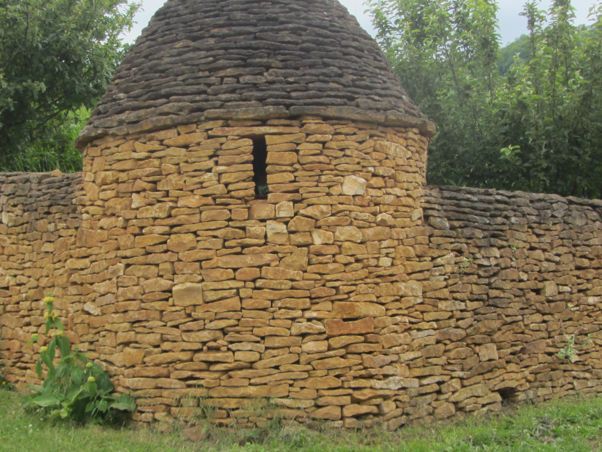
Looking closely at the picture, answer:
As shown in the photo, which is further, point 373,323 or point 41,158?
point 41,158

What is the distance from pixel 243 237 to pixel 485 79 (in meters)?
7.67

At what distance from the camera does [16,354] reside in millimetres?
8364

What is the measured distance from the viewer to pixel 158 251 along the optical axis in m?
6.73

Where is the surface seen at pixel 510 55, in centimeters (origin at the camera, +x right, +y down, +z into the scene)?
(850, -690, 2783)

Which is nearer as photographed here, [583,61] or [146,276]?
[146,276]

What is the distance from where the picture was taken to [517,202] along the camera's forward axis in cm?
839

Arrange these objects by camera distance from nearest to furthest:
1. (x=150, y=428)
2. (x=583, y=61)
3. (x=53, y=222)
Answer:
(x=150, y=428) < (x=53, y=222) < (x=583, y=61)

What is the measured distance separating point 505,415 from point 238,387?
10.4 feet

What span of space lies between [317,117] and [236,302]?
1972 mm

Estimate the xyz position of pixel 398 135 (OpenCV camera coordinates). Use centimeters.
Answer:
(102, -95, 719)

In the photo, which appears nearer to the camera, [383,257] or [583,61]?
[383,257]

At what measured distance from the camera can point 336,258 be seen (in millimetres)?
6620

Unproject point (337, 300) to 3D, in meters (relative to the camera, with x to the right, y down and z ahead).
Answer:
(0.35, 0.72, 6.59)

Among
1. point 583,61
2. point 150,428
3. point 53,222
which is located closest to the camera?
point 150,428

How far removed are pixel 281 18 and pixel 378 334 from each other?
11.7 feet

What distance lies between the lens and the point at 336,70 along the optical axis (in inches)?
281

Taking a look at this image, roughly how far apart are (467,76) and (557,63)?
64.9 inches

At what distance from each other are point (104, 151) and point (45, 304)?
1.97 m

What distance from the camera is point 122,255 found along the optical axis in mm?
6892

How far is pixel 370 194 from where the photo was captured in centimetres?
685

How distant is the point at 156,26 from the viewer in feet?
25.6

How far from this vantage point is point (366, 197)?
22.4 ft
